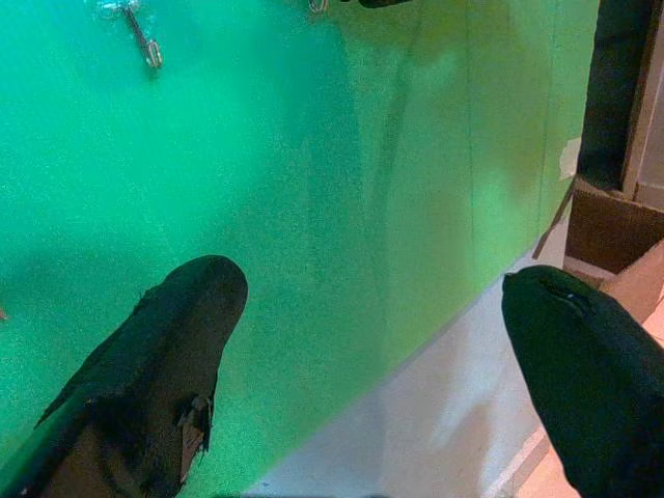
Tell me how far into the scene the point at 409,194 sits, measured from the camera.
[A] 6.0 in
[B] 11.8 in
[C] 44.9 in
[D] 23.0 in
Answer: [B]
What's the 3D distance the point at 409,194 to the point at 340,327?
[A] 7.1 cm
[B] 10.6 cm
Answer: [B]
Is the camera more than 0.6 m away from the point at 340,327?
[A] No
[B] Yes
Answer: [A]
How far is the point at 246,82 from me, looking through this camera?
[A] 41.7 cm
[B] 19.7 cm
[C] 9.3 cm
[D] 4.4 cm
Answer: [B]
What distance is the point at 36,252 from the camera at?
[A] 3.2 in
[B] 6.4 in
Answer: [B]
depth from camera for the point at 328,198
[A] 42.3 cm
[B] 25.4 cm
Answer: [B]
